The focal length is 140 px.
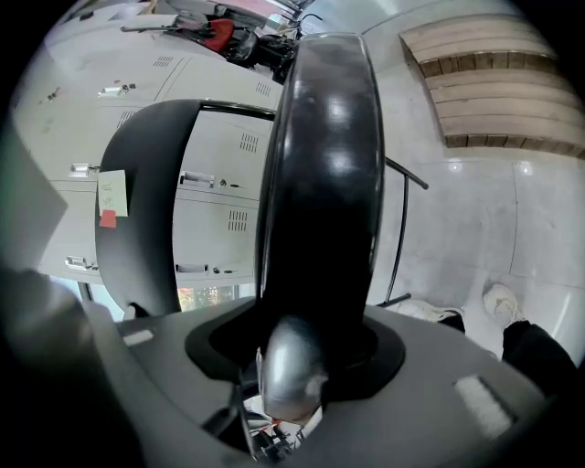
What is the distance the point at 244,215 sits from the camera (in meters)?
0.458

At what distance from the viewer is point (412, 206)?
0.785 meters

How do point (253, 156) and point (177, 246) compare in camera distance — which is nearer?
point (177, 246)

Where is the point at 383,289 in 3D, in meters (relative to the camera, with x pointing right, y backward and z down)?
(0.593, -0.808, 0.405)

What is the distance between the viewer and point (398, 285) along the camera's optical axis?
2.707ft

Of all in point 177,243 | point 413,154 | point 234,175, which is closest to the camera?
point 177,243

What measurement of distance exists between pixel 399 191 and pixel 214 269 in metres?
1.083

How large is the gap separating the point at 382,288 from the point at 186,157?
1208 mm

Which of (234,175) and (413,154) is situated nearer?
(234,175)

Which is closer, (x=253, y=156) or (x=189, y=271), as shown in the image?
(x=189, y=271)

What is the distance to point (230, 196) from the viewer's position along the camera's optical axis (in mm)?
424

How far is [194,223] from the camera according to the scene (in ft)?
1.200

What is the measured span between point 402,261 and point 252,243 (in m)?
0.980

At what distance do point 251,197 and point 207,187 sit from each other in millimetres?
152

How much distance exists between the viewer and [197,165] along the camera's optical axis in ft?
1.149

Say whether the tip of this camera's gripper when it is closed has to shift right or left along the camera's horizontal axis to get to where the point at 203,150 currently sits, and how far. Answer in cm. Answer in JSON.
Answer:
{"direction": "left", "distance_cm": 28.6}

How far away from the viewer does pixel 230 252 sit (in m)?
0.442

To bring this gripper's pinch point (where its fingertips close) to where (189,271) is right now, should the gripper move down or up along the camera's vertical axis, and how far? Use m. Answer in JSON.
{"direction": "down", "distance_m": 0.081}

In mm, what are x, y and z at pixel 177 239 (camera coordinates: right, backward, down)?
(-356, -340, 27)

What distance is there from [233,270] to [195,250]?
0.476 ft

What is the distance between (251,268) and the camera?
0.493 meters

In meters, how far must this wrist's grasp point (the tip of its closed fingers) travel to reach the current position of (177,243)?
0.421

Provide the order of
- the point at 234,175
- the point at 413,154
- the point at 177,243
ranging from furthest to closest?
the point at 413,154
the point at 234,175
the point at 177,243

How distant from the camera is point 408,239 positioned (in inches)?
31.70

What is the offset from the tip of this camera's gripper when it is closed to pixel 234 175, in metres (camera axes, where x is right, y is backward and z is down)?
(-0.200, -0.315, -0.237)

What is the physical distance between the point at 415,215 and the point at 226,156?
1127 mm

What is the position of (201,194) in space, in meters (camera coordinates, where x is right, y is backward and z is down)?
(-0.291, -0.369, -0.110)
